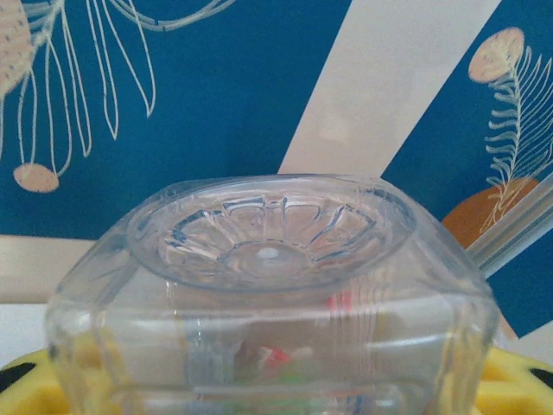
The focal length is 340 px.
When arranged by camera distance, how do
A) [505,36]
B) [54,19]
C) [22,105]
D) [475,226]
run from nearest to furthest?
[54,19], [22,105], [505,36], [475,226]

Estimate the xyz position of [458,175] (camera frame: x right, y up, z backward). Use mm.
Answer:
(229, 41, -422)

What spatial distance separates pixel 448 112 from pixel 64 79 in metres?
0.352

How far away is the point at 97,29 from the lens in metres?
0.238

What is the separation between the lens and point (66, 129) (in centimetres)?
28.7

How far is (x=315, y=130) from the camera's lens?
1.096ft

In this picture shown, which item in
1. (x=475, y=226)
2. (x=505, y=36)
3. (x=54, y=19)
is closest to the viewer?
(x=54, y=19)

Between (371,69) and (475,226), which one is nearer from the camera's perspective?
(371,69)

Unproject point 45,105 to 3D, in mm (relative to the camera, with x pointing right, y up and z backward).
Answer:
(-184, 82, -269)

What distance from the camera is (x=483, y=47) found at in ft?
0.993

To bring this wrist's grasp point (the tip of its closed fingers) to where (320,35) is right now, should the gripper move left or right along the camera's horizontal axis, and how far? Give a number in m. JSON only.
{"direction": "right", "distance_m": 0.035}

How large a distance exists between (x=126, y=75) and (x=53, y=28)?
53mm

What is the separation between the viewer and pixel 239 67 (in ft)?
0.907

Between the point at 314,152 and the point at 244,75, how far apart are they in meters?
0.112

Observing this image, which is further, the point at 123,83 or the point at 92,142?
the point at 92,142

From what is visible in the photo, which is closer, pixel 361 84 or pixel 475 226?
pixel 361 84

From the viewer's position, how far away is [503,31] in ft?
0.967

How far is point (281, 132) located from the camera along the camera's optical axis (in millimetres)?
329

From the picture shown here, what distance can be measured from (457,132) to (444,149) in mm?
23

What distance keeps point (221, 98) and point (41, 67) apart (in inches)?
5.32

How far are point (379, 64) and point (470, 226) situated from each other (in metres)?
0.335

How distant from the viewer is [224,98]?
293mm

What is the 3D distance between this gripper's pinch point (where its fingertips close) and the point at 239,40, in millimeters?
235

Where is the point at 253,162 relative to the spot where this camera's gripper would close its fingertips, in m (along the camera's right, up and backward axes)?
(-0.023, 0.079, -0.256)

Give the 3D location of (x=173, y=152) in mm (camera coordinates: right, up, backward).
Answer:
(-97, 52, -324)

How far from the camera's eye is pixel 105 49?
9.79 inches

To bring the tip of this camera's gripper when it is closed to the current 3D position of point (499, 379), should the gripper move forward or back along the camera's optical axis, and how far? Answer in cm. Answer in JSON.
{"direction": "back", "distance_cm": 3.4}
